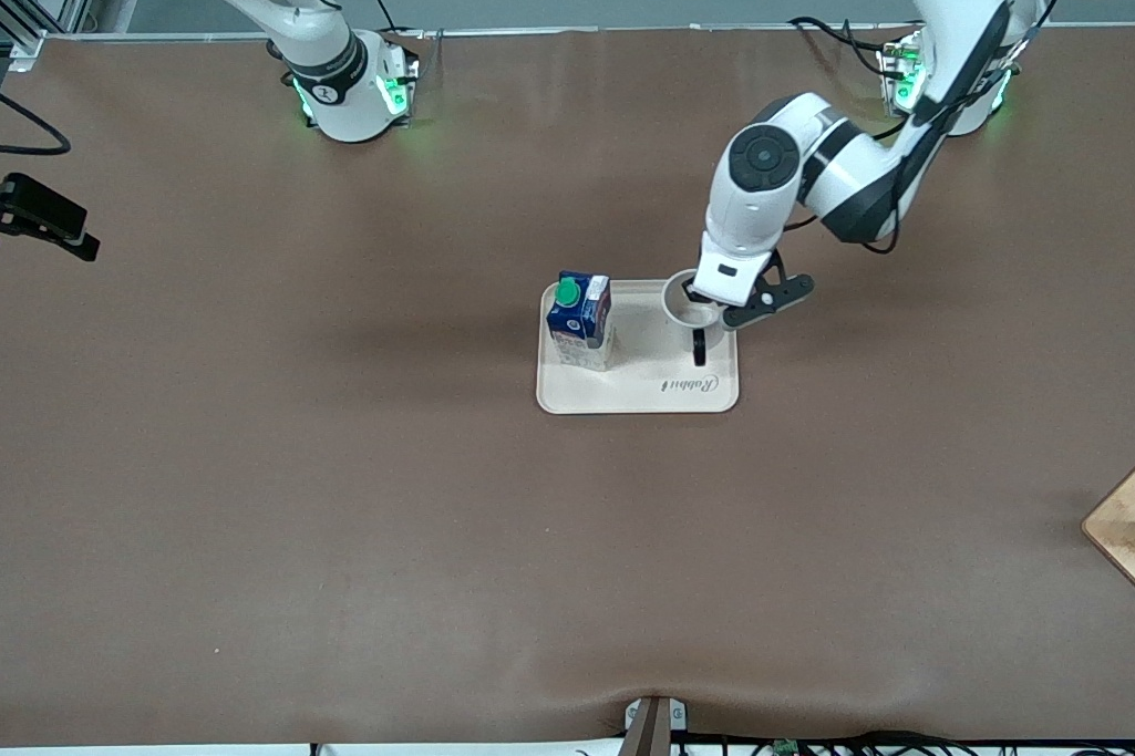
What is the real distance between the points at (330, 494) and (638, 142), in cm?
75.2
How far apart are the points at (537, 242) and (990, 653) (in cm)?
89.9
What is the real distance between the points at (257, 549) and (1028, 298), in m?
1.224
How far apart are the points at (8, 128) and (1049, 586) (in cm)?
187.7
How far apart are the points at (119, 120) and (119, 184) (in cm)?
13.2
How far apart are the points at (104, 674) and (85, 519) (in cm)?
22.2
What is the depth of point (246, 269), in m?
1.202
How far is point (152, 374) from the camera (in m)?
1.136
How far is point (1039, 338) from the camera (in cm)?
113.4
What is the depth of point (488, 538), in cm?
104.4
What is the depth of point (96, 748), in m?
0.952
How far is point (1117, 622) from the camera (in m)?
0.984
